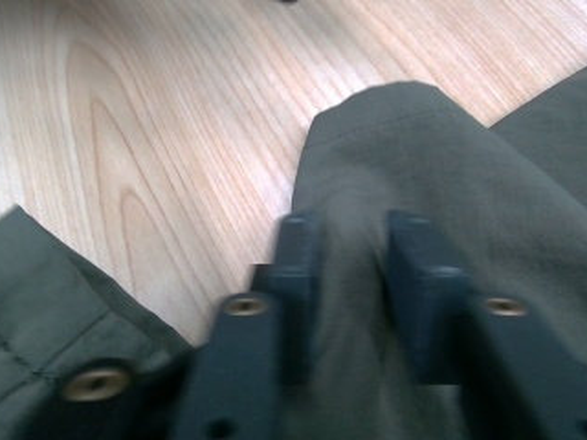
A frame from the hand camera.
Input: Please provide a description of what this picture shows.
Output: The picture shows the dark jaws of a gripper over dark greyish-green fabric that is spread across a light surface with a wood-grain pattern.
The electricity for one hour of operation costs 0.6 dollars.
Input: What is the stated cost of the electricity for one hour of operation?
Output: The stated cost is 0.6 dollars.
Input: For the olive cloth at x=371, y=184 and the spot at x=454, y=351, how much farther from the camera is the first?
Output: 4.9 centimetres
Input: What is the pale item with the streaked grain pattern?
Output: It is a flat surface with a wood-grain finish, such as a tabletop or a floor.
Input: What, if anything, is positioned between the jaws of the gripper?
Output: A fold of fabric lies between the jaws of the gripper.
